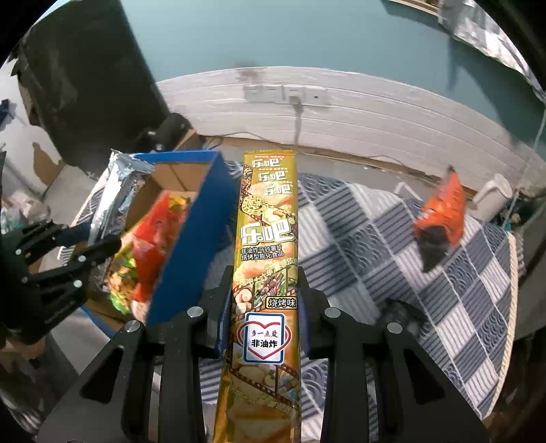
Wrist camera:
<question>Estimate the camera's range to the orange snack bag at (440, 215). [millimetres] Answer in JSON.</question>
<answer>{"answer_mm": 227}</answer>
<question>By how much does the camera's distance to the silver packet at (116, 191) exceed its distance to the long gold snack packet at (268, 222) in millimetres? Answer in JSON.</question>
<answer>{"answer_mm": 35}</answer>
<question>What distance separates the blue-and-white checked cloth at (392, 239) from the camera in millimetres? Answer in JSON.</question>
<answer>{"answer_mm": 299}</answer>
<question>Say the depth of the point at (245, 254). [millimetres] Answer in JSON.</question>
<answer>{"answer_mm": 109}</answer>
